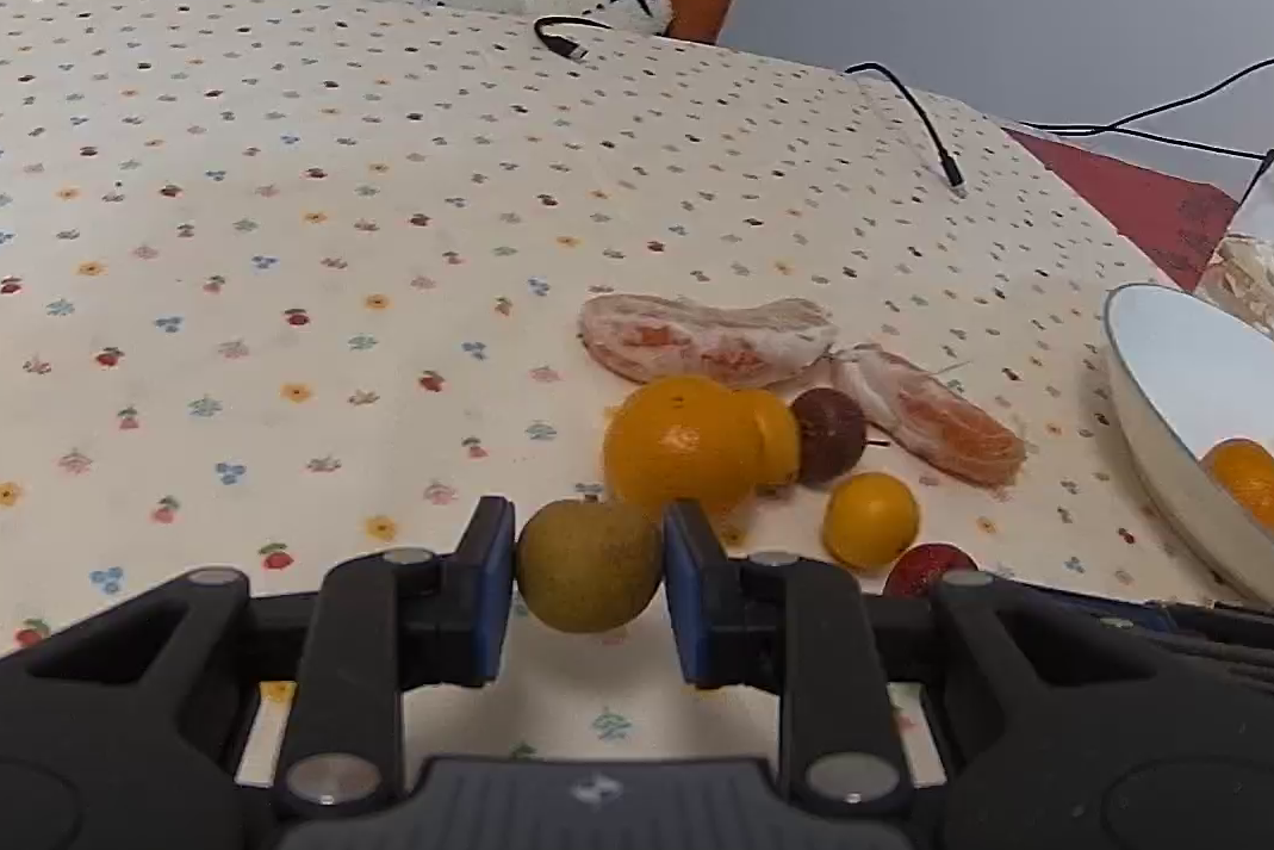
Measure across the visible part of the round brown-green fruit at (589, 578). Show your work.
Real size ≈ 2.3 cm
Opposite edges: (589, 498), (589, 633)
Size in the image = 633 − 498 = 135 px
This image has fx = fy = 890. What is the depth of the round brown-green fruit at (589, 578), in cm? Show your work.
Distance = focal length × real size ÷ size in the image = 890 × 2.3 ÷ 135 = 15.2 cm
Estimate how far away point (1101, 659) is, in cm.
7.5
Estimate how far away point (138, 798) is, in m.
0.05
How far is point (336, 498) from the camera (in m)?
0.20
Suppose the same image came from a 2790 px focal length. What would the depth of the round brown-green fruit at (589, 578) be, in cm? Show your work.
Distance = focal length × real size ÷ size in the image = 2790 × 2.3 ÷ 135 = 47.5 cm
